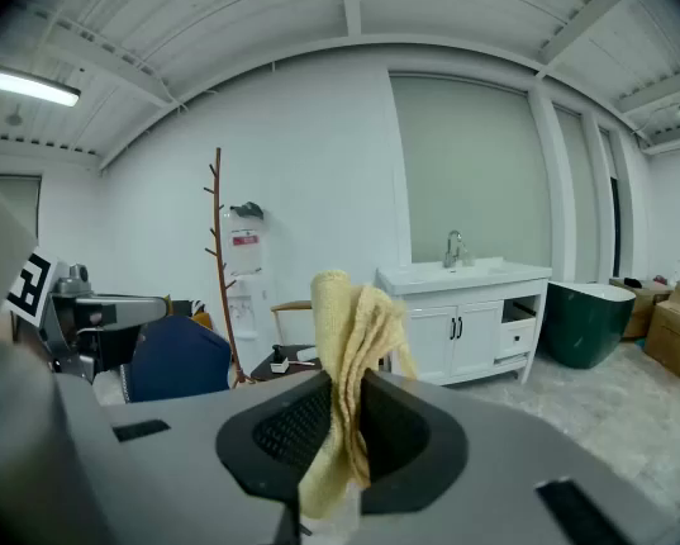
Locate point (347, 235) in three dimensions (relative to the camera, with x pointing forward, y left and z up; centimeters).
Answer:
(136.4, -5.3, 26.9)

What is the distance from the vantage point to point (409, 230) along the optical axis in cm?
130.6

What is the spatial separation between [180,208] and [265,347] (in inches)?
60.44

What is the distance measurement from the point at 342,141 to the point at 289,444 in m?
1.605

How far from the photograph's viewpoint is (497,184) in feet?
4.181

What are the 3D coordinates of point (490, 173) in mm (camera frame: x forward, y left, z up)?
(1269, -1280, 867)

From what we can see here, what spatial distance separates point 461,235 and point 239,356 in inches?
77.59

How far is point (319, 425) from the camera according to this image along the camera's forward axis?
8.3 cm

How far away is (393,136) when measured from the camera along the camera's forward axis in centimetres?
122.6

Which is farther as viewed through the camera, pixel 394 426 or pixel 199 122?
pixel 199 122

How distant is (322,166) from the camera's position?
1319mm

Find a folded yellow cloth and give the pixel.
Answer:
(351, 325)

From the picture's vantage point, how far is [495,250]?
1.347m

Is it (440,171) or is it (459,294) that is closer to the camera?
(459,294)

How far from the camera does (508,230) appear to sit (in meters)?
1.312

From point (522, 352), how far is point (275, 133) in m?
2.377

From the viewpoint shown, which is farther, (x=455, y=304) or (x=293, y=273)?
(x=293, y=273)

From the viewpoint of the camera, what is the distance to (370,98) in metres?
1.197
